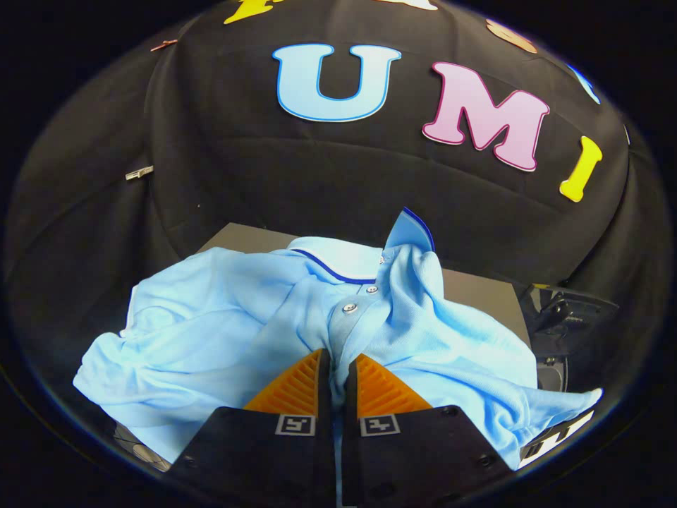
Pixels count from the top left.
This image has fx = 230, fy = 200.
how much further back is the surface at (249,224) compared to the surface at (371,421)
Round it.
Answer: 34 inches.
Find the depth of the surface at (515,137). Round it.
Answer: 18 inches.
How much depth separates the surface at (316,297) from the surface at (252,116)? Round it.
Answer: 16 inches.
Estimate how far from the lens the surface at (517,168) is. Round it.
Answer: 21 inches.
